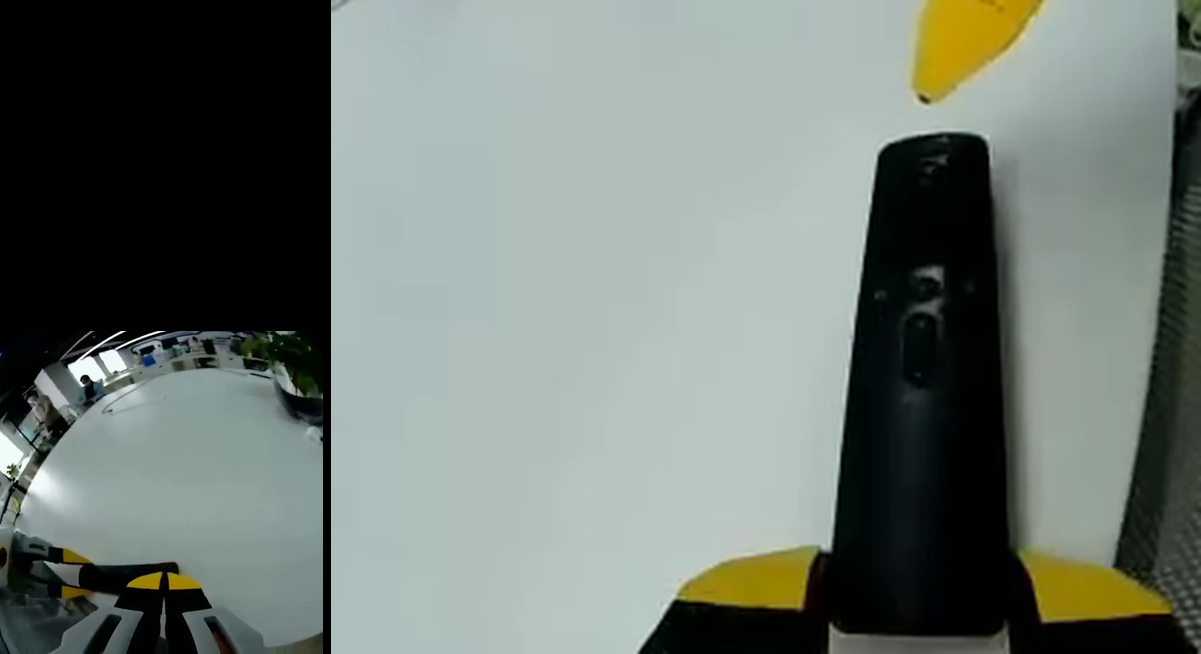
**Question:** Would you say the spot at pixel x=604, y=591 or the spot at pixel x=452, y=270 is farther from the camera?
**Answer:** spot at pixel x=452, y=270

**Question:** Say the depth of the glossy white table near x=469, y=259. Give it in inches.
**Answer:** 8.7

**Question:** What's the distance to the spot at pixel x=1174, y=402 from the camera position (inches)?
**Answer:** 5.9

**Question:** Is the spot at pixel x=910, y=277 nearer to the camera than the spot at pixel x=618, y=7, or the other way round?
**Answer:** spot at pixel x=910, y=277

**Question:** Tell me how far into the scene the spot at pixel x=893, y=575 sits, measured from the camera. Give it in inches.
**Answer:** 4.2

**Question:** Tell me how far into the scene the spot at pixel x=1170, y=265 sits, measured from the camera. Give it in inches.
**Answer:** 7.0

